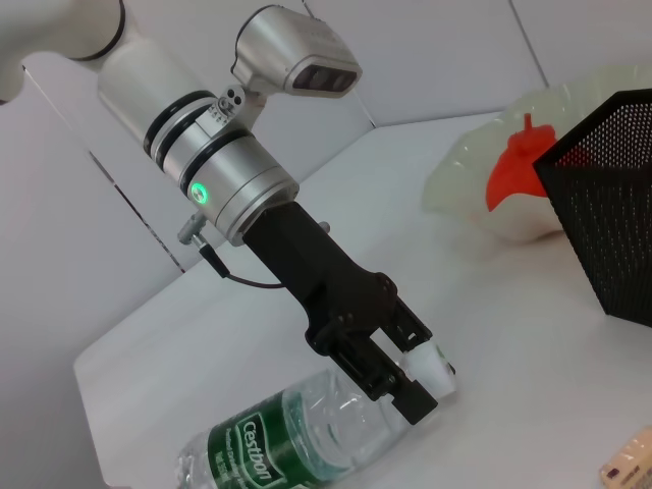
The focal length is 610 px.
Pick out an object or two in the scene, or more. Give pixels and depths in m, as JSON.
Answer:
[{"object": "white cap", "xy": [433, 370], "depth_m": 0.350}]

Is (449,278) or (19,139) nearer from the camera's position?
(449,278)

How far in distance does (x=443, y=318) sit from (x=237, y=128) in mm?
209

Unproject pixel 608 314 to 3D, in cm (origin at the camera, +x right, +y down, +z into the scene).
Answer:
(16.4, 4.1, 37.0)

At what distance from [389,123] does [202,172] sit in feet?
2.264

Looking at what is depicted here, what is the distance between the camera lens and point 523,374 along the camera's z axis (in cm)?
36.9

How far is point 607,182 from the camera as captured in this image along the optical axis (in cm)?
29.6

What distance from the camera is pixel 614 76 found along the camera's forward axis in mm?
526

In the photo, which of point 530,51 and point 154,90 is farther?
point 530,51

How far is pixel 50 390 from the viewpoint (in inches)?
35.06

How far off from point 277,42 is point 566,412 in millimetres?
251

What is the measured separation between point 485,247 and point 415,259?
0.072m

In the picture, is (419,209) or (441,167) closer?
(441,167)

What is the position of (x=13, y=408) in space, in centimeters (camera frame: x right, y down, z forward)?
(-44.6, 22.7, 87.2)

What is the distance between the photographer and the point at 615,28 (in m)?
0.578

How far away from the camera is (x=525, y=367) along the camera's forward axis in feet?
1.223

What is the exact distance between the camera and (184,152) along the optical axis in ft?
1.185

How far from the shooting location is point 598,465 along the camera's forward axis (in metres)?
0.292
